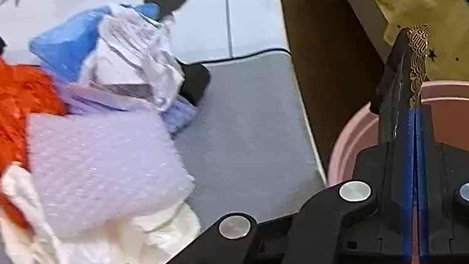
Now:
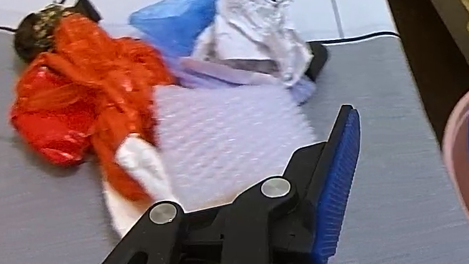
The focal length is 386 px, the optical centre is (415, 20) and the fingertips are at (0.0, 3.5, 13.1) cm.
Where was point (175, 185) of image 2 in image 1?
[46, 214]
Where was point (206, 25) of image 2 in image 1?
[91, 50]
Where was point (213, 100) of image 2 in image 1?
[82, 128]
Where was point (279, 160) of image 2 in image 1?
[142, 188]
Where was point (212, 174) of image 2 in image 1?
[77, 202]
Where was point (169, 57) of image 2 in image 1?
[61, 83]
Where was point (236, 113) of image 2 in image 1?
[102, 140]
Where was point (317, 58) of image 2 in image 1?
[194, 81]
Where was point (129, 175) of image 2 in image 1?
[12, 203]
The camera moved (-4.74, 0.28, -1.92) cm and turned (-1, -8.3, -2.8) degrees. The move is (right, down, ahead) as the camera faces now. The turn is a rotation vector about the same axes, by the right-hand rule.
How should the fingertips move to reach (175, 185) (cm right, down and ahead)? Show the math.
Same point in image 1: (46, 214)
Lens distortion: too large to triangulate
Depth ≈ 14.1 cm
Right of the camera ≈ -11.1 cm
Down from the camera ≈ 7.6 cm
From the fingertips = (right, down, depth) - fingertips = (-11.1, 7.6, 14.1) - (0.0, 3.5, 13.1) = (-11.1, 4.1, 1.0) cm
Between the fingers? no
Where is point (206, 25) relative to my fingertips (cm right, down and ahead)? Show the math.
Same point in image 1: (91, 50)
Lens distortion: too large to triangulate
Depth ≈ 25.9 cm
Right of the camera ≈ -15.7 cm
Down from the camera ≈ 0.4 cm
From the fingertips = (right, down, depth) - fingertips = (-15.7, 0.4, 25.9) - (0.0, 3.5, 13.1) = (-15.7, -3.1, 12.8) cm
Between the fingers? no
